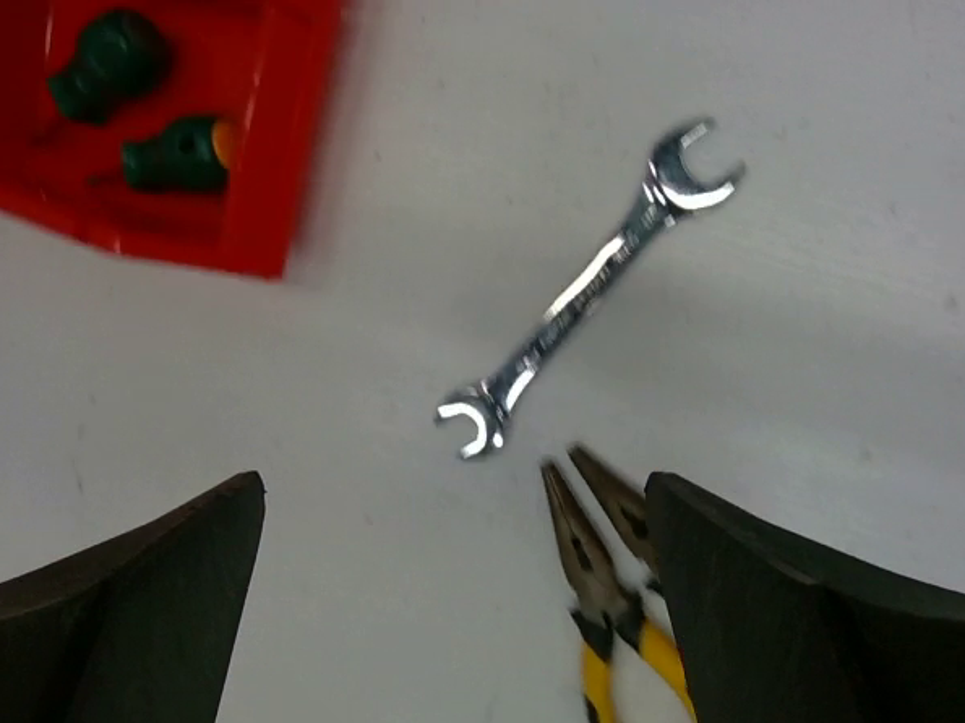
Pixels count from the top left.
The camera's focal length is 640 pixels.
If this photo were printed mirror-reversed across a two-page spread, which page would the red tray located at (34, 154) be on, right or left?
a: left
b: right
b: right
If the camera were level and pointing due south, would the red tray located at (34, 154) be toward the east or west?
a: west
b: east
b: east
